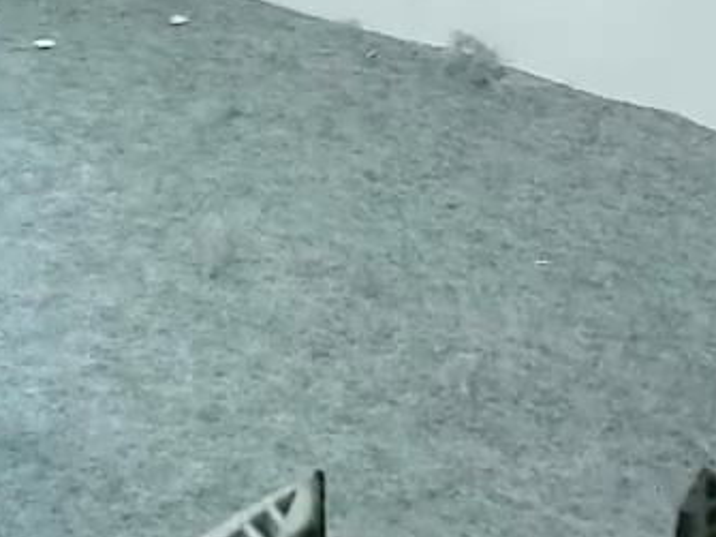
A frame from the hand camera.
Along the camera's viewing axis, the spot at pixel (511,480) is 23.7 centimeters out.
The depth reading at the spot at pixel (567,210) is 31.3 centimeters.
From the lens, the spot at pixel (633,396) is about 25.7 centimeters away.
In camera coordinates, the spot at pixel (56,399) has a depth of 25.3 centimeters.
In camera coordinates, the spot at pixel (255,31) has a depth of 38.1 centimeters.
